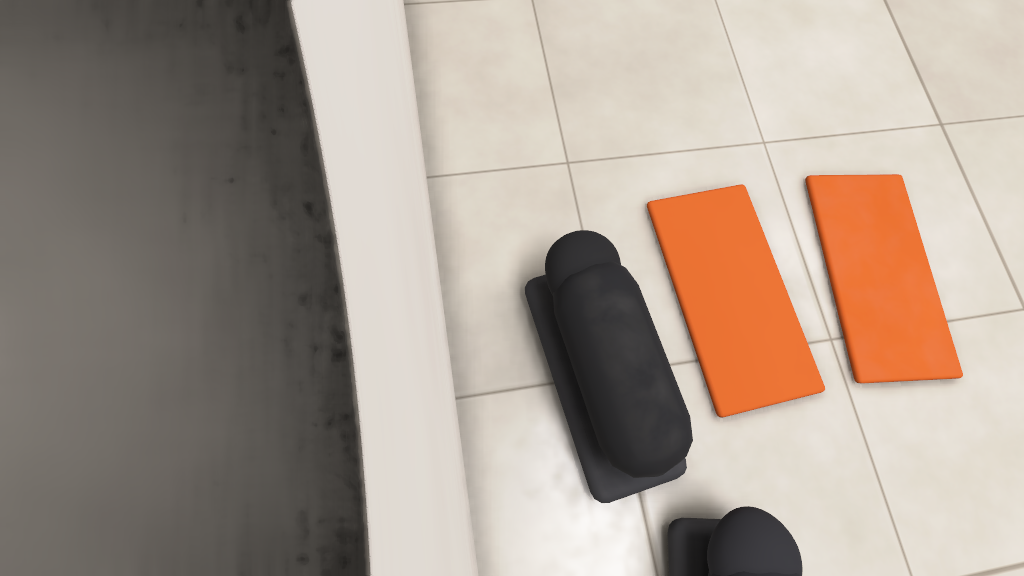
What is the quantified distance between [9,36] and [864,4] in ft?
3.72

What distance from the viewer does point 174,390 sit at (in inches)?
4.76

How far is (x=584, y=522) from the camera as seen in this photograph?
2.002 ft

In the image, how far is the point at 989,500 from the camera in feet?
2.15

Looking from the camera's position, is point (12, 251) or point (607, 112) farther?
point (607, 112)

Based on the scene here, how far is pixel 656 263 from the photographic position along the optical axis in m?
0.71

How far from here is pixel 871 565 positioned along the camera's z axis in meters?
0.62

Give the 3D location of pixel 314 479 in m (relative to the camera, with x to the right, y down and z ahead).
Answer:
(-0.083, 0.080, 0.221)

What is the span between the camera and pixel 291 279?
0.743ft

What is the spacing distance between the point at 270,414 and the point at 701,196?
0.68m

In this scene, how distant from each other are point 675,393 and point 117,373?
0.51 metres

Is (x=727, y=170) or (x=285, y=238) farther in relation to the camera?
(x=727, y=170)

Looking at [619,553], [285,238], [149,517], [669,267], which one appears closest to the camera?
[149,517]

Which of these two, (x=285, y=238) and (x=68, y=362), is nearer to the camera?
(x=68, y=362)

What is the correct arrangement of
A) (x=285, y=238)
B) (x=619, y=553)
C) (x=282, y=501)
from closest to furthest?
(x=282, y=501) → (x=285, y=238) → (x=619, y=553)

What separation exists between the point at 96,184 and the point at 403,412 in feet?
0.34

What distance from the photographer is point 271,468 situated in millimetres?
174

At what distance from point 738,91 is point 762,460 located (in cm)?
54.0

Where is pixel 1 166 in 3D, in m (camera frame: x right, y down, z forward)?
(-0.077, -0.018, 0.080)

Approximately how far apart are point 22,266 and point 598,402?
496 millimetres

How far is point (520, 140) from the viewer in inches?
29.70

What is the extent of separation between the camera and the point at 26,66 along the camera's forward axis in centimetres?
8.8

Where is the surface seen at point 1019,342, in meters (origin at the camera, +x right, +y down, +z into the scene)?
(0.695, 0.075, 0.725)
